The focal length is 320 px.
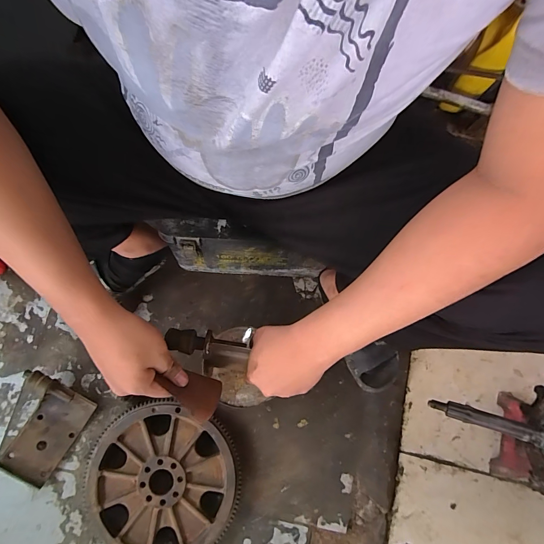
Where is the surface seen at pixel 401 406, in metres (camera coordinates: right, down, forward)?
(0.301, 0.318, 0.751)

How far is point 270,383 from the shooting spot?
400 mm

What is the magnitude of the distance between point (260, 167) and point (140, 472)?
632 mm

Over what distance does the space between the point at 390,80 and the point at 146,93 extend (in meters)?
0.190

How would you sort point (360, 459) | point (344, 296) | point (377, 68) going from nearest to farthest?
point (377, 68) → point (344, 296) → point (360, 459)

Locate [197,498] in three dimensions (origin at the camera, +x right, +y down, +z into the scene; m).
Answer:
(-0.150, 0.460, 0.611)

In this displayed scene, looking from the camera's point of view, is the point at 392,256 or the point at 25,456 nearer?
the point at 392,256

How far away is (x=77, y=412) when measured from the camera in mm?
659

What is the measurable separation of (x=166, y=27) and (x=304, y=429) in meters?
0.724

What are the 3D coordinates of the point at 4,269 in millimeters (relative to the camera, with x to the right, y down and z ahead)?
(-641, -4, 735)

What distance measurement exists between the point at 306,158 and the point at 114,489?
0.703m

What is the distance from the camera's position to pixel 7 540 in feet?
1.885

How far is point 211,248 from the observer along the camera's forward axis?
656mm

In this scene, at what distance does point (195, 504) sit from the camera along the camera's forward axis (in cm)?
60.6

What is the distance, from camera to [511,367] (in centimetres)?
79.7

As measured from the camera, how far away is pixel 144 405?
654mm

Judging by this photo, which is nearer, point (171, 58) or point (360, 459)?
point (171, 58)

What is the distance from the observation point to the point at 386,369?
72.2 cm

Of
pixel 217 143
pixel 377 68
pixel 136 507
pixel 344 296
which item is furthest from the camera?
pixel 136 507

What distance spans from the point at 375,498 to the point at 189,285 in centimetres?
62.6

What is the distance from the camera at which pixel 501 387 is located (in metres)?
0.782

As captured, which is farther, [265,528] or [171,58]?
[265,528]

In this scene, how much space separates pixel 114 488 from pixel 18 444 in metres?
0.223
